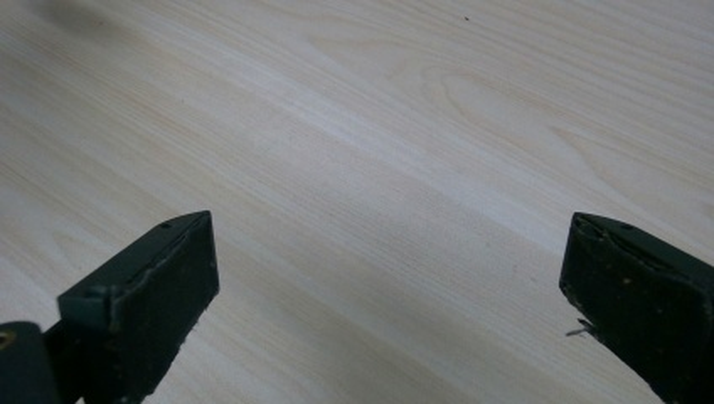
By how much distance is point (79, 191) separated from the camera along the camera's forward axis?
0.653 ft

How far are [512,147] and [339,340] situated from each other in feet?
0.464

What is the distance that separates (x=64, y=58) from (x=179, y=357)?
0.668ft

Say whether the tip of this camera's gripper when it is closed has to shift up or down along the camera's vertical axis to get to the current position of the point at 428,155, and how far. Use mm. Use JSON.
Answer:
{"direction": "up", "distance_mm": 32}

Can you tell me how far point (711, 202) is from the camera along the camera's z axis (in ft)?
0.642

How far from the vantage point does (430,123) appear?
0.213m

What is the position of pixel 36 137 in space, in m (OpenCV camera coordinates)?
(-0.186, -0.037, 0.211)

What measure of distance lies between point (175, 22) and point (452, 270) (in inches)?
9.24

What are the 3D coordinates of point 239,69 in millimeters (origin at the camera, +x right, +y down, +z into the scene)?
(-73, -82, 228)

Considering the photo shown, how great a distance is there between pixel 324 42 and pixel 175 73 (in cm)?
9.5

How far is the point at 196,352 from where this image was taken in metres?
0.170

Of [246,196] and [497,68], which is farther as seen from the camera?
[497,68]

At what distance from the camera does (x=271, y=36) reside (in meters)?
0.237

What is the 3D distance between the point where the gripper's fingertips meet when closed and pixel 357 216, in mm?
82

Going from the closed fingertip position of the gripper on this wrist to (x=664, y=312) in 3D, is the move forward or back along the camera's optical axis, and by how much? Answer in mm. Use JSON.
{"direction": "back", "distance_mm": 48}

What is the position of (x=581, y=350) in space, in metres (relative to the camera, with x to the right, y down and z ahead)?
(0.106, 0.070, 0.170)

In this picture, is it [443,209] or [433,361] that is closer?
[433,361]

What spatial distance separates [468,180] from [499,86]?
0.068m

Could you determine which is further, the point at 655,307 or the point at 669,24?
the point at 669,24

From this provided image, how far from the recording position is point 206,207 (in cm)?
19.5

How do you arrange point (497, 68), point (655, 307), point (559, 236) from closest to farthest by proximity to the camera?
point (655, 307)
point (559, 236)
point (497, 68)

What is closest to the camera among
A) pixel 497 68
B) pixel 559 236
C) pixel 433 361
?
pixel 433 361

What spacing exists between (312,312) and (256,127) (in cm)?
11.0

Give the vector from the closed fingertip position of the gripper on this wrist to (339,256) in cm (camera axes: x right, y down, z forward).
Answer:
(-1.7, 2.1, 7.3)

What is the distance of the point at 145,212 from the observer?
0.638 ft

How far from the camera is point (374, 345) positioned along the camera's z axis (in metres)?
0.171

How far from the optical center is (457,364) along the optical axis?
0.168 metres
